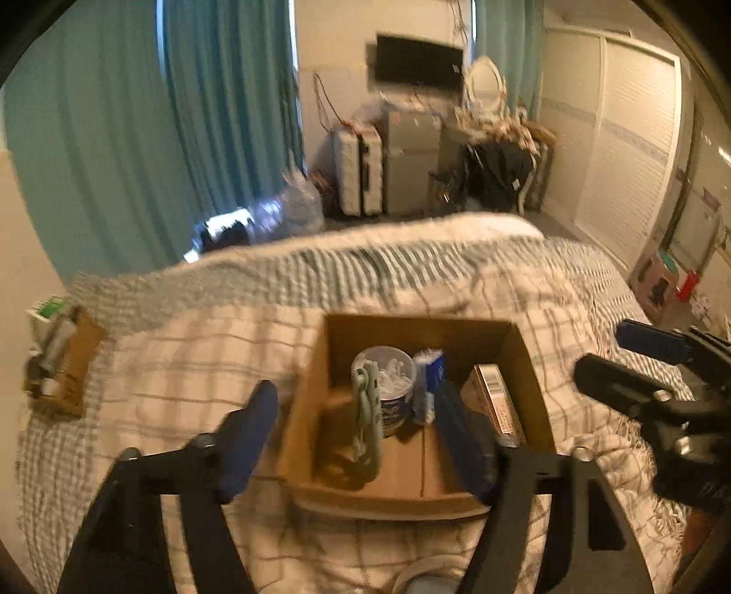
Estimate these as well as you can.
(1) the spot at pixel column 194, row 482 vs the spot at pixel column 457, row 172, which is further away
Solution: the spot at pixel column 457, row 172
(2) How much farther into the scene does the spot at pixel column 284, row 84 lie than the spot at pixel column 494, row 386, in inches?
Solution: 49.0 inches
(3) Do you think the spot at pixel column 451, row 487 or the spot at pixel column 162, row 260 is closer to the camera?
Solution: the spot at pixel column 451, row 487
